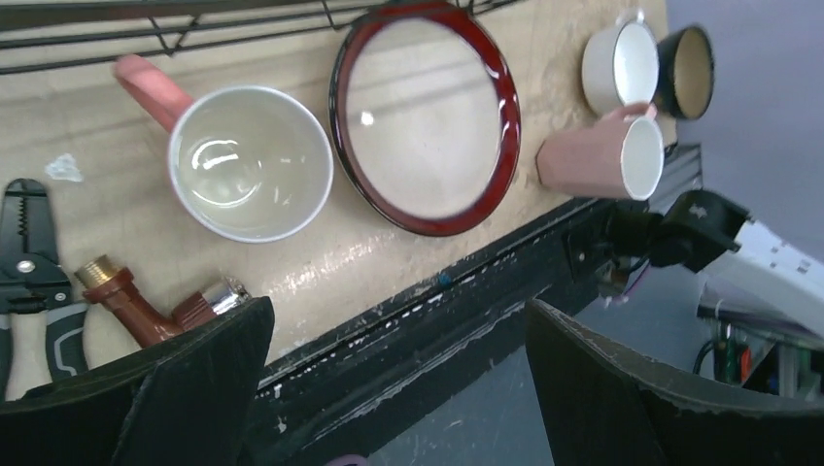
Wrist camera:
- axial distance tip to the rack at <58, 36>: 16.6 centimeters
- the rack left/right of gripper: left
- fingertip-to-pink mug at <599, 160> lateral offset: 18.8 centimeters to the right
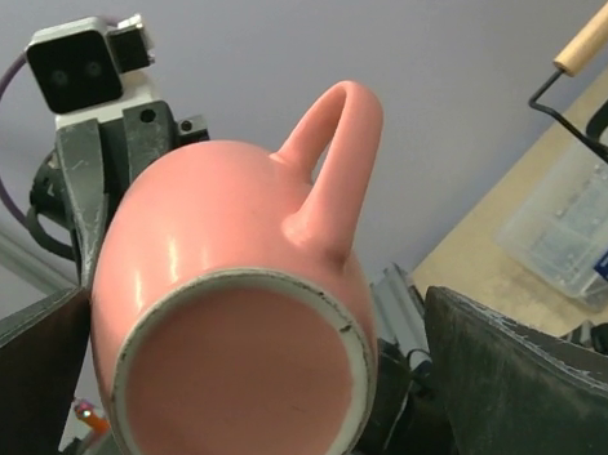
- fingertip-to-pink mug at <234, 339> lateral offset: 0.4 centimeters to the left
